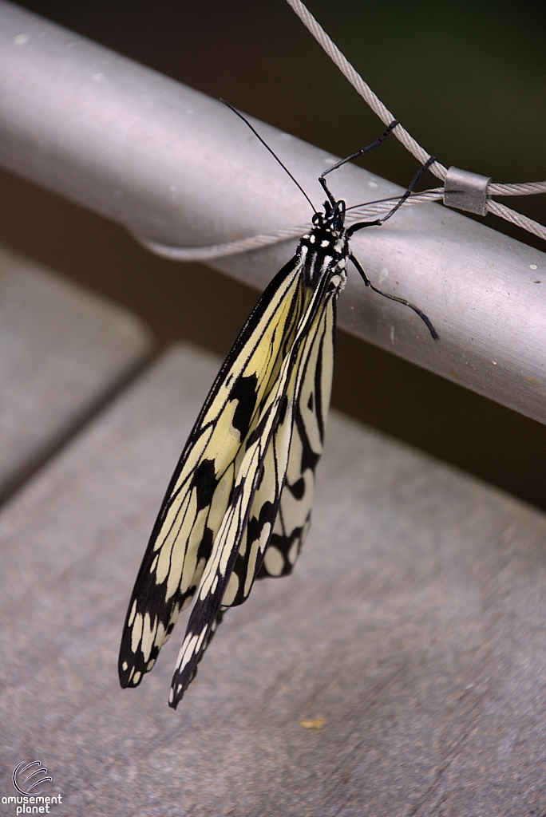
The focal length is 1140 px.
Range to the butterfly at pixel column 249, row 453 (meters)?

0.187 m.

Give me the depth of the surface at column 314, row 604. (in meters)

0.226 m.

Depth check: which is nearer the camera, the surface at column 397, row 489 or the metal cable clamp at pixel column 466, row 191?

The metal cable clamp at pixel column 466, row 191.

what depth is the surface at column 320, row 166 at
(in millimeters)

201 mm.

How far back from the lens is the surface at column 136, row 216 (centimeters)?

22.0 cm.

